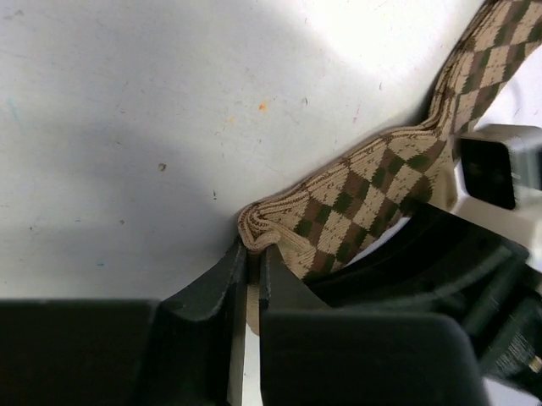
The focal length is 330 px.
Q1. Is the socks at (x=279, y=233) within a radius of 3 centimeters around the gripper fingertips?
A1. Yes.

